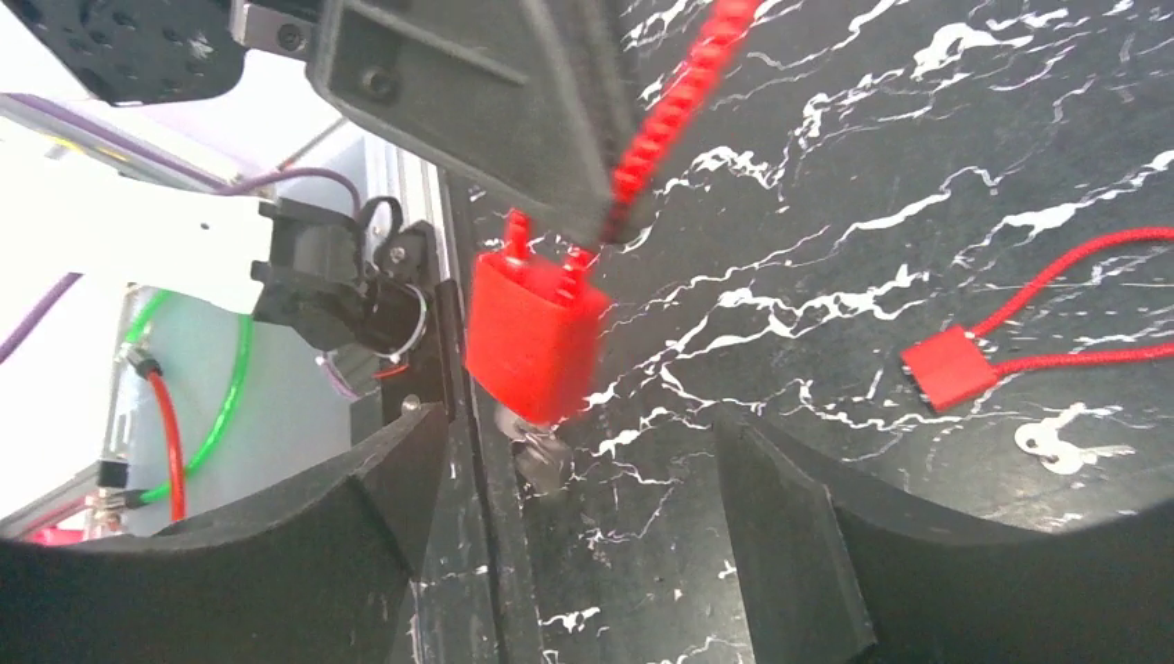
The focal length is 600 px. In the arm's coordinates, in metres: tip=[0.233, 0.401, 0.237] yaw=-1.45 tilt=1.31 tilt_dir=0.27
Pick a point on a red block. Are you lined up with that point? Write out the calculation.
Red block: pixel (536, 328)
Spot straight below the gripper: (580, 414)
Offset right in the picture ~ 0.005 m (as if seen from straight overhead; perspective puts the point's pixel left of the landing spot)
Offset up in the picture ~ 0.011 m
Picture right, in the arm's axes = (cos(yaw), sin(yaw)) = (cos(-1.45), sin(-1.45)) = (0.121, -0.993)
Picture up, in the arm's axes = (-sin(yaw), cos(yaw)) = (0.993, 0.121)
Move = offset right * picture right + offset up * picture up = 0.005 * (0.121, -0.993) + 0.011 * (0.993, 0.121) = (0.012, -0.004) m
New position = tip + move = (0.233, 0.401) + (0.012, -0.004) = (0.245, 0.397) m
Length of the move = sqrt(0.012**2 + (-0.004)**2) = 0.013 m
Lined up (within 0.02 m)? 0.013 < 0.02, so yes
